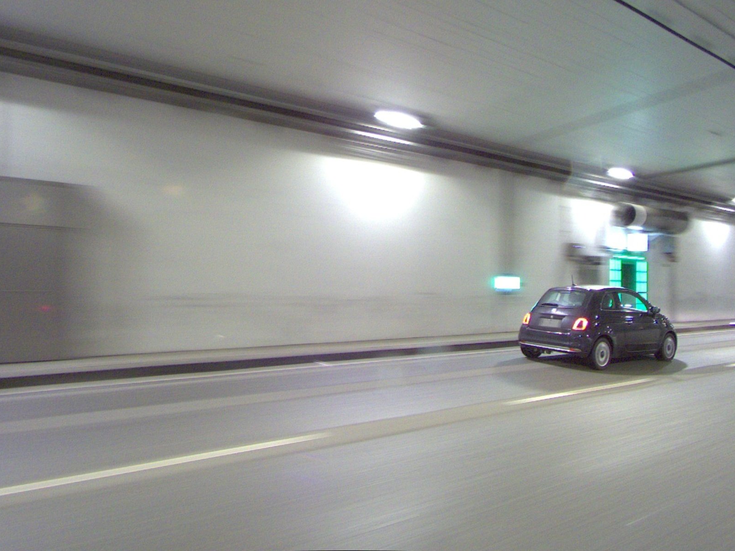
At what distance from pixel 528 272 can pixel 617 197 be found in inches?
208

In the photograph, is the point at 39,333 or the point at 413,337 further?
the point at 413,337

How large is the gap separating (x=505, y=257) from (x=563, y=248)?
266 centimetres

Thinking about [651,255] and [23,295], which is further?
[651,255]

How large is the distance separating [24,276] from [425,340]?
7.38 metres

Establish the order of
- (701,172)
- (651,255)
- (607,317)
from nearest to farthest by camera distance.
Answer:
(607,317)
(701,172)
(651,255)

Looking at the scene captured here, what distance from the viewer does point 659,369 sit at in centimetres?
798

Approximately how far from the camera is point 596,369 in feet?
25.6

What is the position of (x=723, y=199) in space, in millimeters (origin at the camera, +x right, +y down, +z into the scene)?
(15465, -3182, 20190)

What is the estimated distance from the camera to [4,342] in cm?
662

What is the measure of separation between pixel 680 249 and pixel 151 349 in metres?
19.3

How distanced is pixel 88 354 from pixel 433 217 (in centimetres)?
792

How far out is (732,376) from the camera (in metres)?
7.53

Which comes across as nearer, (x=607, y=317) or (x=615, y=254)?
(x=607, y=317)

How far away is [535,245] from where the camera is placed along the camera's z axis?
44.4 ft

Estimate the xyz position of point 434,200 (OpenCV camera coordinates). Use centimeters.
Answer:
(167, -179, 1142)

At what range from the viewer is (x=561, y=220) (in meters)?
14.2

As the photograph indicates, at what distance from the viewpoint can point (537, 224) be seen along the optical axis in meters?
13.5

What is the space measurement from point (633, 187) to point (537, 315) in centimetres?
1039

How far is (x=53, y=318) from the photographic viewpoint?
697 centimetres

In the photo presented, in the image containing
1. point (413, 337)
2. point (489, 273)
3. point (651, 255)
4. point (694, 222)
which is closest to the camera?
point (413, 337)

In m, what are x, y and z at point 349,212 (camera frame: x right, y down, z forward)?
(-0.41, -1.35, 10.10)

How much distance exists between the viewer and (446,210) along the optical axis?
1167cm
